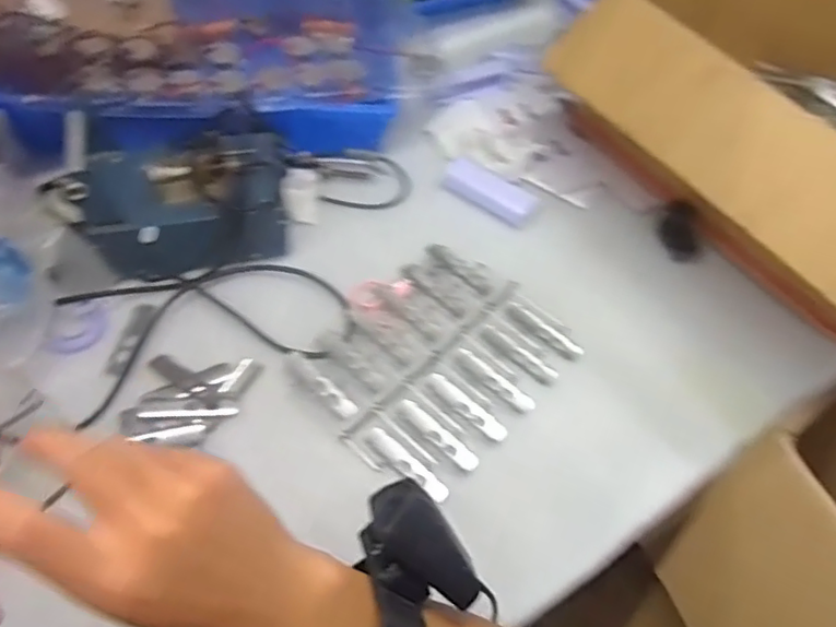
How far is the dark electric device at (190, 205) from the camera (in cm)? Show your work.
Edge pixels: (78, 203), (284, 203)
True span ≈ 19.7 cm
Span in pixels = 284 - 78 = 206 px
Focal length ≈ 650 px
Depth = focal length × true span / span in pixels = 650 × 19.7 / 206 = 62.2 cm
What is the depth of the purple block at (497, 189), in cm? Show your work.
Edge pixels: (446, 168), (533, 215)
True span ≈ 11.0 cm
Span in pixels = √((533 - 446)² + (215 - 168)²) = 99 px
Depth = focal length × true span / span in pixels = 650 × 11.0 / 99 = 72.2 cm
